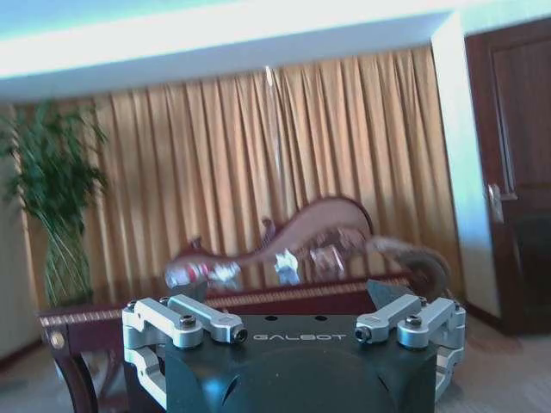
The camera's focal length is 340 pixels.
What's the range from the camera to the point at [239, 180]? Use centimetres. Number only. 320
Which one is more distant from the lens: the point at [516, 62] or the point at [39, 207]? point at [39, 207]
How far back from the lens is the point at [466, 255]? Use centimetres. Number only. 265
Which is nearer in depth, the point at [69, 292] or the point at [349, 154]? point at [69, 292]
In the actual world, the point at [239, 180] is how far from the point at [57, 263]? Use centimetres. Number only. 164
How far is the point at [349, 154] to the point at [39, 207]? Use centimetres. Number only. 264
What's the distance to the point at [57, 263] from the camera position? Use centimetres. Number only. 254
